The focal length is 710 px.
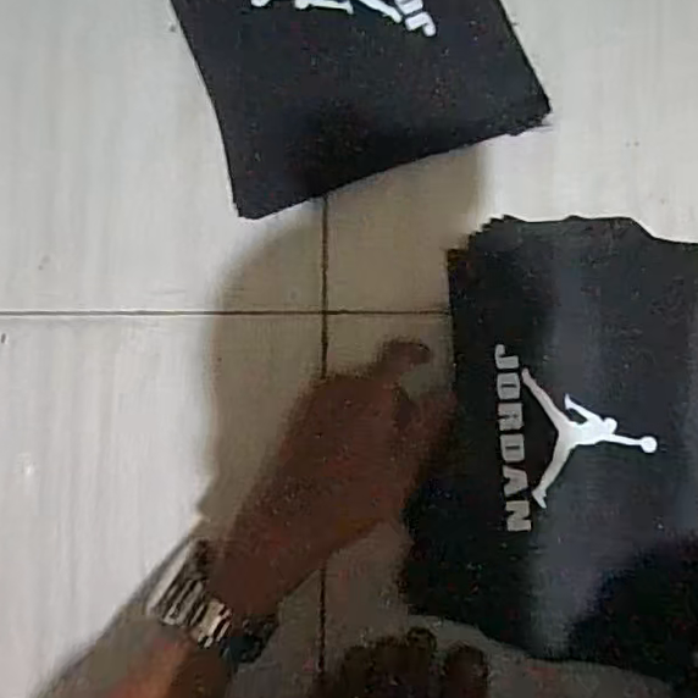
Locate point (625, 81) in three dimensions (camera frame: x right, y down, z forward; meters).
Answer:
(0.192, -0.186, 0.470)

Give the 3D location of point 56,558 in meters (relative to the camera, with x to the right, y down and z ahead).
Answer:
(-0.196, 0.139, 0.511)

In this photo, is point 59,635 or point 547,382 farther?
point 59,635

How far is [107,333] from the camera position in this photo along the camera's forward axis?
1.633 feet

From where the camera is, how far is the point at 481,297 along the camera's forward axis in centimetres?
47.5

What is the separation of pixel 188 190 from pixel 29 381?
0.555 feet

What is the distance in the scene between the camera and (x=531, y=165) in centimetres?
47.0

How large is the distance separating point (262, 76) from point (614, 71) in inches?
9.52

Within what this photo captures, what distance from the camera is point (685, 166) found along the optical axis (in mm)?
466

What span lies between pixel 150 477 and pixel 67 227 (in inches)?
7.15

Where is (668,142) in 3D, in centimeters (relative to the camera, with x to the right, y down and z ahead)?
(22.0, -14.3, 46.9)

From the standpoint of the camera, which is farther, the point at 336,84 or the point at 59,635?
the point at 59,635

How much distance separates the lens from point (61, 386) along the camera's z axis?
50.5 cm

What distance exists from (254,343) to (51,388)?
143mm

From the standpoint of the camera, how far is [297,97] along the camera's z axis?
0.464 m

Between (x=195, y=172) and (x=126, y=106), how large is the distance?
0.229 ft

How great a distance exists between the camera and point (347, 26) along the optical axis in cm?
45.2

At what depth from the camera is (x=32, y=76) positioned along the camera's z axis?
1.640ft

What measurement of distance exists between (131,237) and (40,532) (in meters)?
0.209

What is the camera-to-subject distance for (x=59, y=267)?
19.87 inches
